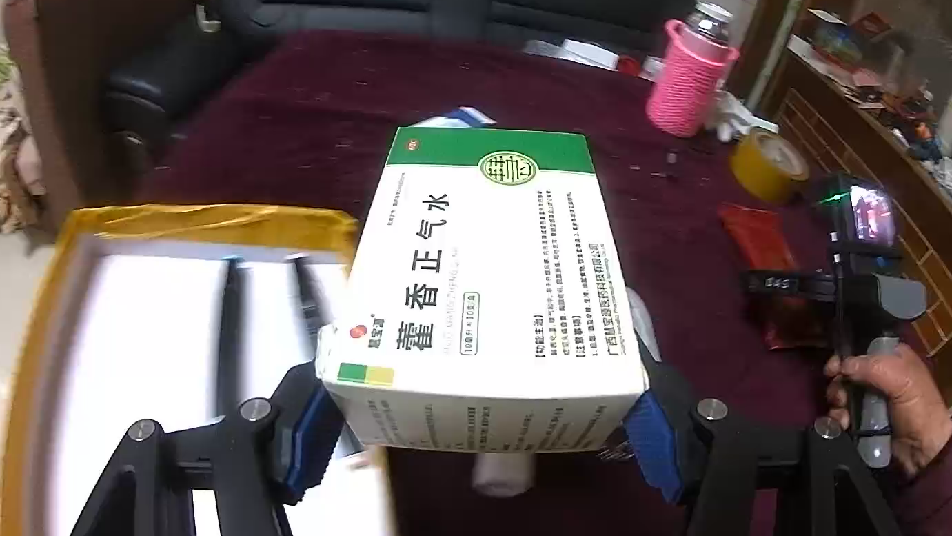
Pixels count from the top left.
Width-wise, the green-and-cream box at (x=487, y=331) comes in at 66mm.
